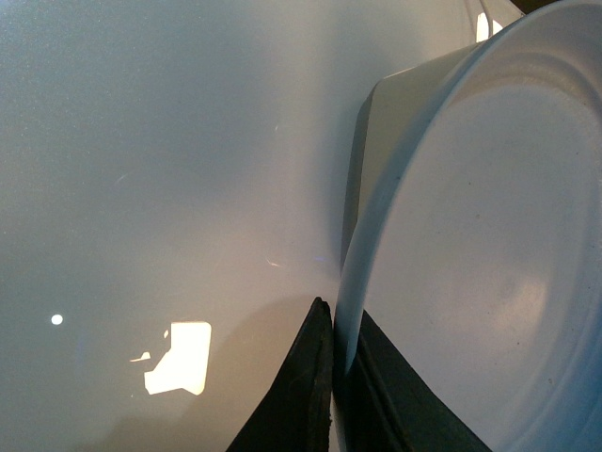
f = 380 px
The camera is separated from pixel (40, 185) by 0.260 meters.
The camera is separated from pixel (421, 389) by 0.069 meters.
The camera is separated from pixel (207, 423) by 0.332 meters.
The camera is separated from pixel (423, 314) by 0.128 meters.
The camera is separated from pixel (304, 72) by 0.381 meters.
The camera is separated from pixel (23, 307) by 0.256 meters.
